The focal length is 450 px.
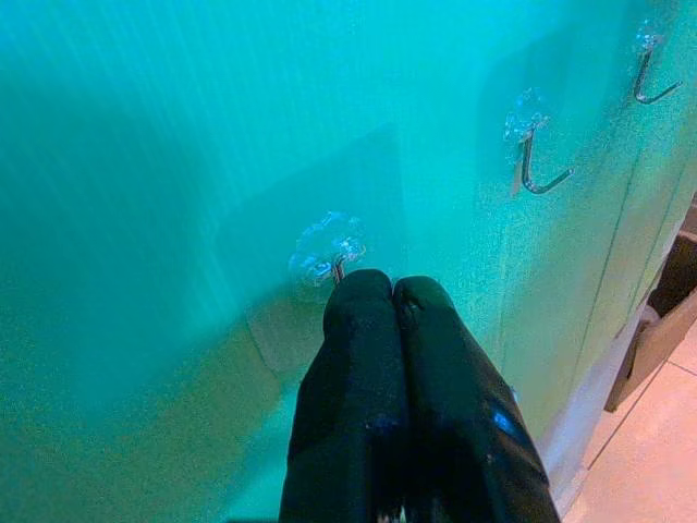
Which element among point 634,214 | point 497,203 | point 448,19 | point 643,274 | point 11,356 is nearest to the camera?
point 11,356

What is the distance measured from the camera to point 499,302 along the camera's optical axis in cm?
19.3

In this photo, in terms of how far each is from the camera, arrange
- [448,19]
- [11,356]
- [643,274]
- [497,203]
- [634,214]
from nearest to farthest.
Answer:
[11,356] → [448,19] → [497,203] → [634,214] → [643,274]

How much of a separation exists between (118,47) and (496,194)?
0.119 m

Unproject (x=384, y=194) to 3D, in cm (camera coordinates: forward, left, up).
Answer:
(11.2, -0.8, 1.7)

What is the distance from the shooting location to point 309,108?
0.087m

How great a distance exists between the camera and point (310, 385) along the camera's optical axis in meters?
0.068

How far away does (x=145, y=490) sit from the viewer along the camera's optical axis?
100 mm

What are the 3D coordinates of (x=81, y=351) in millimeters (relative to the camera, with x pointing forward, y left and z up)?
(77, 47, -16)

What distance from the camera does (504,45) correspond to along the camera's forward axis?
0.393ft

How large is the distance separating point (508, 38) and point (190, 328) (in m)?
0.109

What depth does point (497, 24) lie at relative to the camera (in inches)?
4.51

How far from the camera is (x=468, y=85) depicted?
0.382 feet

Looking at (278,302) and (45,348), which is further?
(278,302)

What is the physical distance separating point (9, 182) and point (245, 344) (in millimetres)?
57

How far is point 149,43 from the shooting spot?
0.065 meters

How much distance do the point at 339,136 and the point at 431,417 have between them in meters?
0.060

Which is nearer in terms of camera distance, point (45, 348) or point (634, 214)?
point (45, 348)

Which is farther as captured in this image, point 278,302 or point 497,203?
point 497,203

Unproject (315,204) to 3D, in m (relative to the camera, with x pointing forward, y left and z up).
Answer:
(0.098, 0.008, 0.012)

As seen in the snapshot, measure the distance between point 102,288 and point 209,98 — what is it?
1.45 inches

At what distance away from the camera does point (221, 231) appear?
0.086 meters
